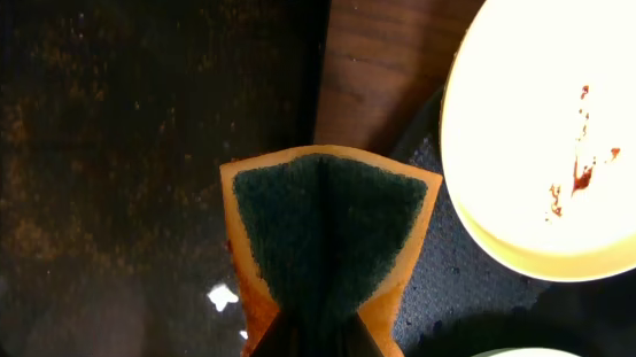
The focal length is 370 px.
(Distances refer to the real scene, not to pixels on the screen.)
The point at (x=358, y=293) and the point at (x=511, y=324) are 19.5 cm apart.
Out of the point at (x=452, y=292) and the point at (x=358, y=293), closest to the camera is the point at (x=358, y=293).
The distance separating the point at (x=452, y=292) and the point at (x=188, y=162) is roughly 17.3 cm.
Straight-line distance, the point at (x=434, y=356) to the point at (x=429, y=256): 6.5 cm.
